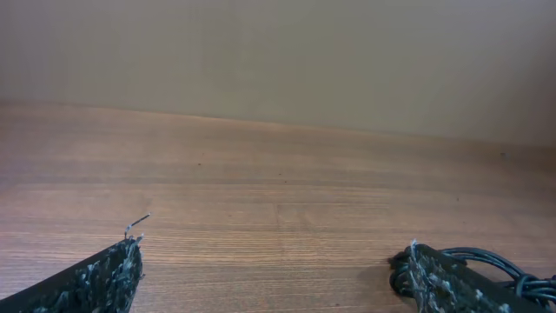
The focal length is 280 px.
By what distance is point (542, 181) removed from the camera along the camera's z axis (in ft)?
1.912

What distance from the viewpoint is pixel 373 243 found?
353 mm

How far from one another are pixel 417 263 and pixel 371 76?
582mm

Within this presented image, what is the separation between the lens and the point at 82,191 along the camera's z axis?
35.3cm

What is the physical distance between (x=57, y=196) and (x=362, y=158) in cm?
48.2

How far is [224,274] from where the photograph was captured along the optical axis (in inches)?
11.14

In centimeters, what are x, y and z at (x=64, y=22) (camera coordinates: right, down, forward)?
(-37.6, -23.8, 49.0)

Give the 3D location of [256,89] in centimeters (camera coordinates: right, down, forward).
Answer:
(-4.6, -14.4, 59.6)

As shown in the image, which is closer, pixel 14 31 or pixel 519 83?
pixel 14 31

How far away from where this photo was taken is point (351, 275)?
305 mm

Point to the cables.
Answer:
(496, 258)

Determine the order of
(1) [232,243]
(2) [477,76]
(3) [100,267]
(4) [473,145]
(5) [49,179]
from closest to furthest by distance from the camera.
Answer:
(3) [100,267]
(1) [232,243]
(5) [49,179]
(2) [477,76]
(4) [473,145]

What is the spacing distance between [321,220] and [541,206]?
1.398ft

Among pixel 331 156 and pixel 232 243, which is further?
pixel 331 156

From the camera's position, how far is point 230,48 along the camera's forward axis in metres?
0.548

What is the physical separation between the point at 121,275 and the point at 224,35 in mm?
528

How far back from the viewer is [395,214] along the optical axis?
41.1 cm

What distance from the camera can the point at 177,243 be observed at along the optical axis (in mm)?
307
